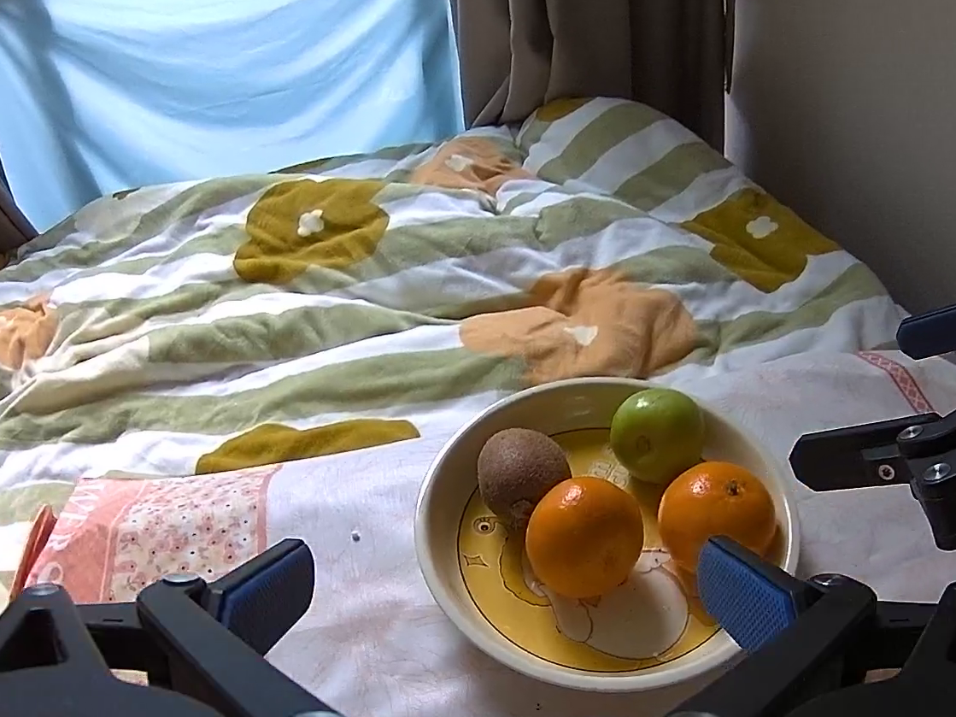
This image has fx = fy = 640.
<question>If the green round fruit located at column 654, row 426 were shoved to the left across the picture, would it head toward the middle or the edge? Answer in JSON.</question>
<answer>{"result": "the middle"}</answer>
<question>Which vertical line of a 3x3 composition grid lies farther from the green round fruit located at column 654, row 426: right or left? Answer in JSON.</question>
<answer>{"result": "left"}</answer>
